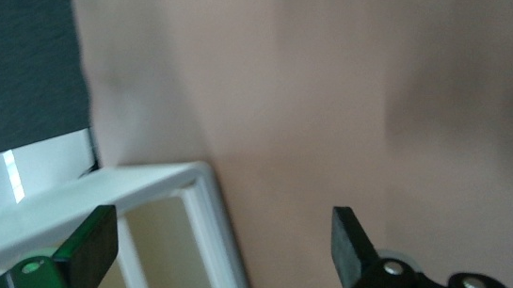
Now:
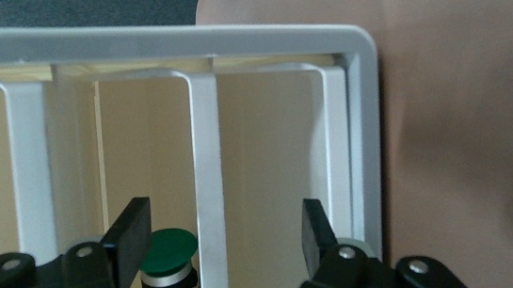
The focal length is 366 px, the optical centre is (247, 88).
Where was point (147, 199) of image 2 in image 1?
on the gripper
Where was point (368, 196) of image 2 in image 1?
[228, 249]
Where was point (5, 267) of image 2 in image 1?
on the gripper
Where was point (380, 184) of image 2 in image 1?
[234, 240]
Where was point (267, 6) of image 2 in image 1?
[148, 130]
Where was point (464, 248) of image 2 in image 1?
[269, 264]
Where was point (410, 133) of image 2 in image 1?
[237, 211]
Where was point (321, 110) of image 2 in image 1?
[190, 211]
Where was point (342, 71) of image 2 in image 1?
[195, 188]
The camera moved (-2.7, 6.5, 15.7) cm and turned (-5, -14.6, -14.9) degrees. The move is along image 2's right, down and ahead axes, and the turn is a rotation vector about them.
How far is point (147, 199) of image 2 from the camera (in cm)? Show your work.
Match in image 1: it moves with the camera, so can't triangulate
Depth: about 15.6 cm
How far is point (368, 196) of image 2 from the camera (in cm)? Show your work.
Match in image 1: (228, 249)
Lens distortion: small
Without the rotation = (228, 249) rotated by (5, 14.6, 14.9) degrees = (284, 215)
Disparity in x = 284 - 368 = -84 px
Pixels from centre = 284 - 247 = 37 px
Depth = (focal length * move right - pixels from centre * move ahead) / disparity = (366 * (-2.7) - 37 * 15.7) / (-84) = (-988.2 - 580.9) / (-84) = -1569.1 / (-84) = 18.7 cm
